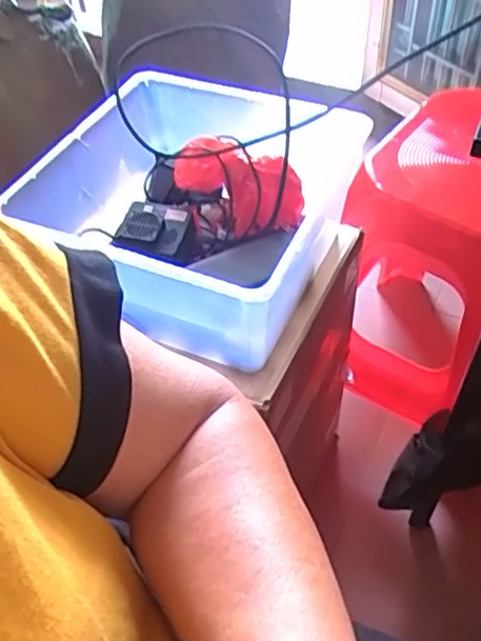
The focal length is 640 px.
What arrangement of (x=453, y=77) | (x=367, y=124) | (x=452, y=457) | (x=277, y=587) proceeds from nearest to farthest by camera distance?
(x=277, y=587)
(x=367, y=124)
(x=452, y=457)
(x=453, y=77)

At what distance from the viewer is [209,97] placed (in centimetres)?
75.9

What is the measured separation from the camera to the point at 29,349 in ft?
0.81

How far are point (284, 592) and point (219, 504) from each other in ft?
0.17

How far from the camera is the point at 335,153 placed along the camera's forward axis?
72.1 centimetres

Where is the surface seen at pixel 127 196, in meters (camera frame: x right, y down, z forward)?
(-0.134, -0.148, 0.771)

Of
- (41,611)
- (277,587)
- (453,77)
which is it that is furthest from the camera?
(453,77)

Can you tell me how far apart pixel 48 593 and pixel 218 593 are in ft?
0.24

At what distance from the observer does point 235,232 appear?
0.76 m

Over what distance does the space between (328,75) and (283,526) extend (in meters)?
2.05

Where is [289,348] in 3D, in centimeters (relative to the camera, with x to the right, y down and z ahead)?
(5.2, 3.0, 67.2)

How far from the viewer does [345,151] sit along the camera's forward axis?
0.72 metres

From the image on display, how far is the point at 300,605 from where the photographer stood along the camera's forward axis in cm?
24.4

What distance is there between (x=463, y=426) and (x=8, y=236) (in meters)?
0.59

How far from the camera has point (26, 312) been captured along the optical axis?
0.25 meters

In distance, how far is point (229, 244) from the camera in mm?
765

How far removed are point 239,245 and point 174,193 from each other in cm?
13.3

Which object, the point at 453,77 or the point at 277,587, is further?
the point at 453,77

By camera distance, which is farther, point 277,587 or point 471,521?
point 471,521

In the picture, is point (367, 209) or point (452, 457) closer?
point (452, 457)

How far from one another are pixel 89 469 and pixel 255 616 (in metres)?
0.10

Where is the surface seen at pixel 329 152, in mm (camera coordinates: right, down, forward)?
(101, -190, 722)

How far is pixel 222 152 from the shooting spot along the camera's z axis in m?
0.75
